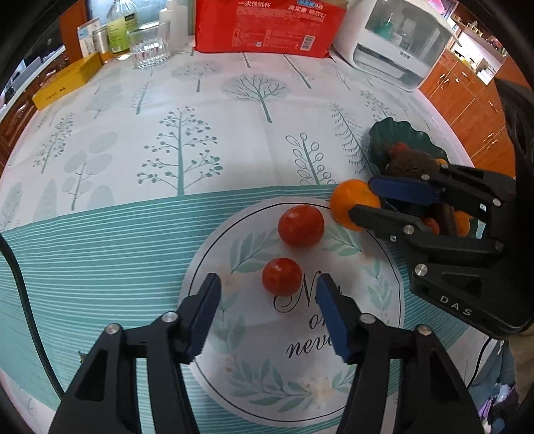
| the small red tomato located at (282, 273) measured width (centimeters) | 2.7 |
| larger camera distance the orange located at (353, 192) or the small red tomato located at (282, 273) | orange |
